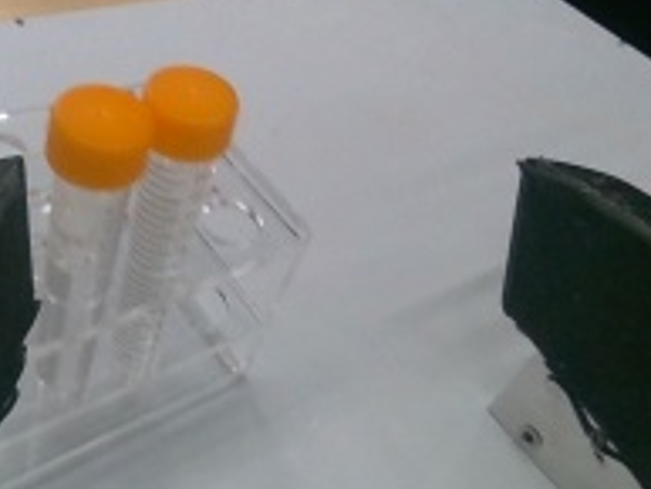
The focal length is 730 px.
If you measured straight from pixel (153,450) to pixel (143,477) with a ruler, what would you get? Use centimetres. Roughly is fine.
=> 1
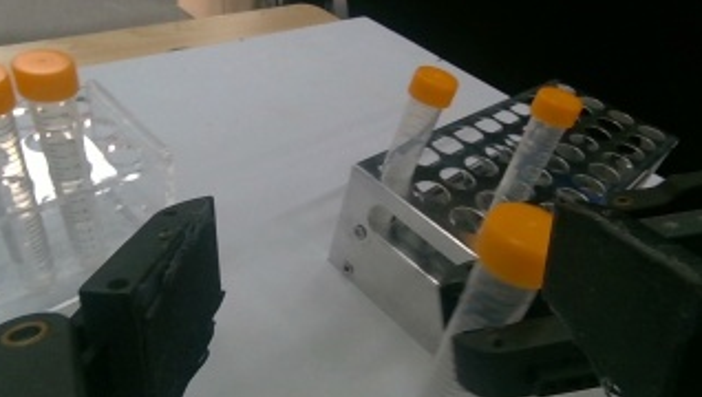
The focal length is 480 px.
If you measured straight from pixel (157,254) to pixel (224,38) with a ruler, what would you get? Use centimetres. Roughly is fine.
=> 51
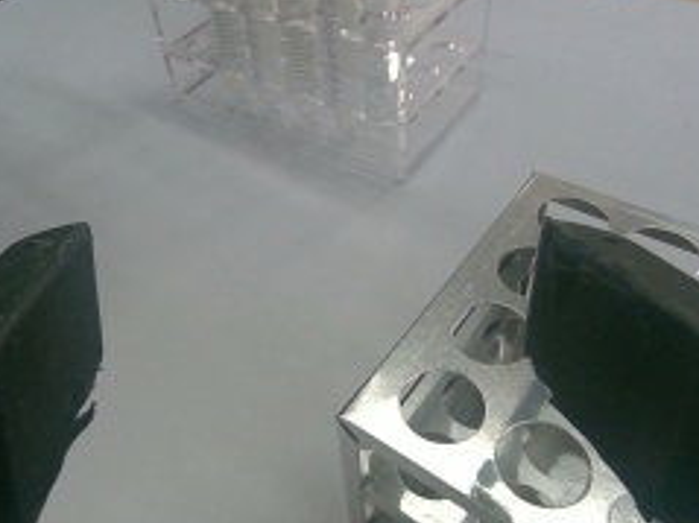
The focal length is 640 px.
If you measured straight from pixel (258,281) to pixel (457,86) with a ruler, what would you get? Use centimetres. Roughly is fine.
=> 14
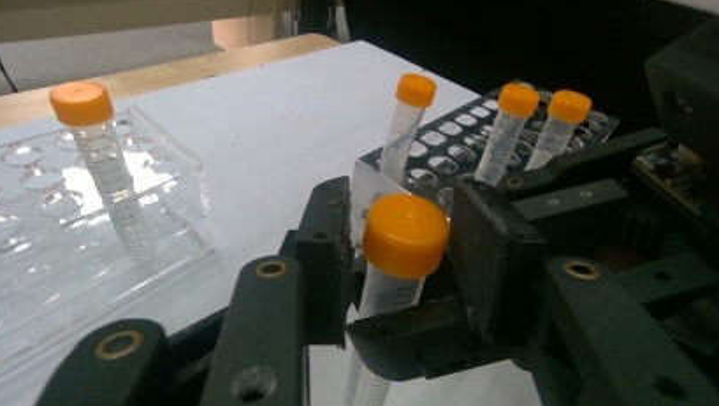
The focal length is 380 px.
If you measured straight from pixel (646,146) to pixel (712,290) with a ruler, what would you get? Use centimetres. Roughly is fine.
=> 5
